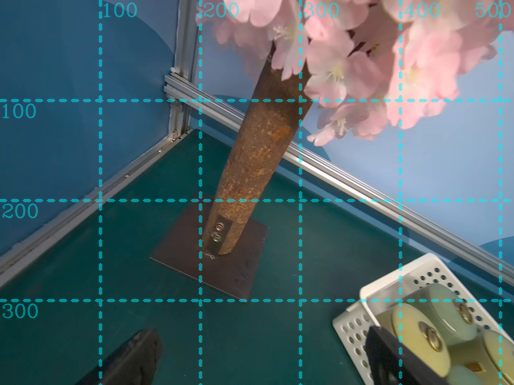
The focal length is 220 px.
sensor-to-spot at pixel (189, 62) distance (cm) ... 44
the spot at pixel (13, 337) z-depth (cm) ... 19
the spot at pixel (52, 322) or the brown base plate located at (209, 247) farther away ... brown base plate located at (209, 247)
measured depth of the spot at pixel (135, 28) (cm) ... 33
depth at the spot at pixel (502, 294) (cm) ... 51
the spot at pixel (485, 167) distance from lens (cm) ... 41
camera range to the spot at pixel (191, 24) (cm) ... 40
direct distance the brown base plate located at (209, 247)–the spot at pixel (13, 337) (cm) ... 19
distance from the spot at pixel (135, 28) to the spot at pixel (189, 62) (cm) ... 12
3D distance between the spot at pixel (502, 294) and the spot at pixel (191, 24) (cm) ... 90
